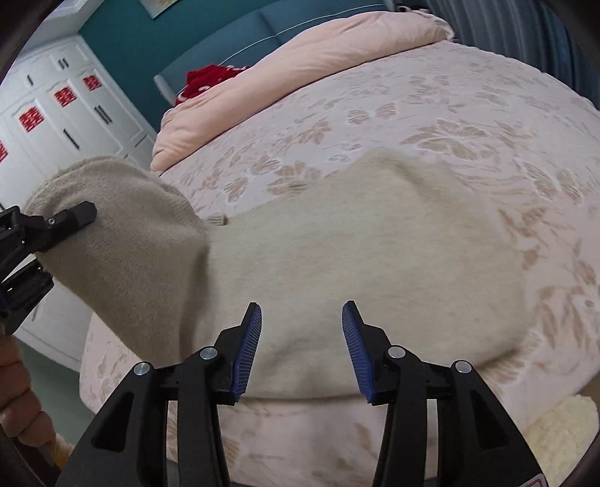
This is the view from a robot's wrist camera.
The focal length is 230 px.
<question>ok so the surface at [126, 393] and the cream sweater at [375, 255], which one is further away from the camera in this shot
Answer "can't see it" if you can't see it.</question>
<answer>the cream sweater at [375, 255]</answer>
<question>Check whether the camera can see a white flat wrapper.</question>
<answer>no</answer>
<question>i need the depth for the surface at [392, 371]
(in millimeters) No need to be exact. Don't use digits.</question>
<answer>sixty-nine millimetres</answer>
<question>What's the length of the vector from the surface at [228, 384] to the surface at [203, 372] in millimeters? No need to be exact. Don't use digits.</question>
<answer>nine millimetres</answer>
